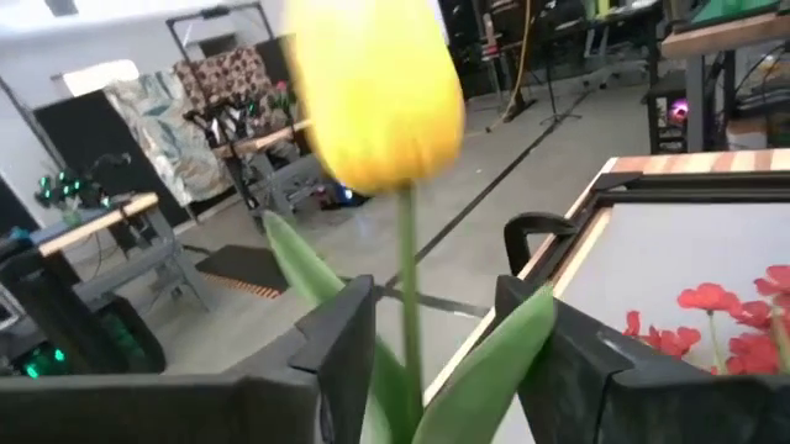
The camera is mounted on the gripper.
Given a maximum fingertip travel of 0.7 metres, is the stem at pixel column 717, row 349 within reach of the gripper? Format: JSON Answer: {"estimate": true}
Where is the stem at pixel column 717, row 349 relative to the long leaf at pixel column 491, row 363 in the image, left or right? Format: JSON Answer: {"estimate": "right"}
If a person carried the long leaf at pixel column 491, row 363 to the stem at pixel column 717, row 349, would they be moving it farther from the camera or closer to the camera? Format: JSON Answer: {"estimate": "farther"}
